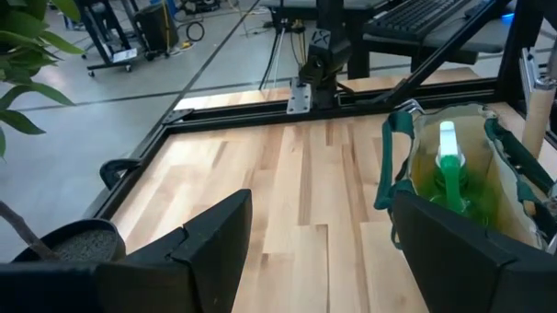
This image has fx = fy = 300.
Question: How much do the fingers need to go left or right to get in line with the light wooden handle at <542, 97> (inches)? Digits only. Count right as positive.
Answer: 8.1

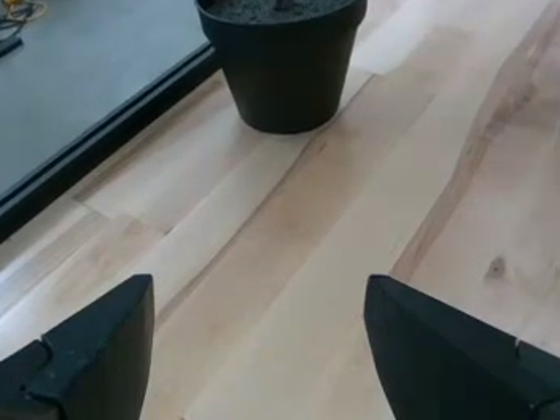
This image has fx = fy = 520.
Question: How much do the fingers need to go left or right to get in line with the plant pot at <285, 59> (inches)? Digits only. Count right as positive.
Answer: 1.4

